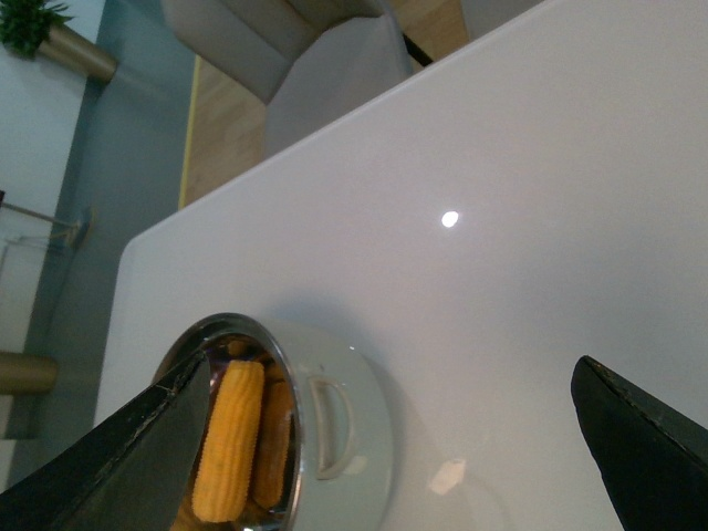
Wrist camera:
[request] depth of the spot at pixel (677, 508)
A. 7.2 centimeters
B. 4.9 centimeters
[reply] A. 7.2 centimeters
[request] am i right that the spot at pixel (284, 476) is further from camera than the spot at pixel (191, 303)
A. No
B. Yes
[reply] A. No
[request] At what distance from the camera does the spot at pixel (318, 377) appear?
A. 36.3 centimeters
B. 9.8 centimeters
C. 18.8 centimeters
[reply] A. 36.3 centimeters
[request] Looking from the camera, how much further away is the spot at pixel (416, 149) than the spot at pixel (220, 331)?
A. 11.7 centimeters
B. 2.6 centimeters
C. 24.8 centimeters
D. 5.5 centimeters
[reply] A. 11.7 centimeters
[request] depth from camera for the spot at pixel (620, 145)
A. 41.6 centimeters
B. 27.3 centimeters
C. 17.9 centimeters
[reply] A. 41.6 centimeters
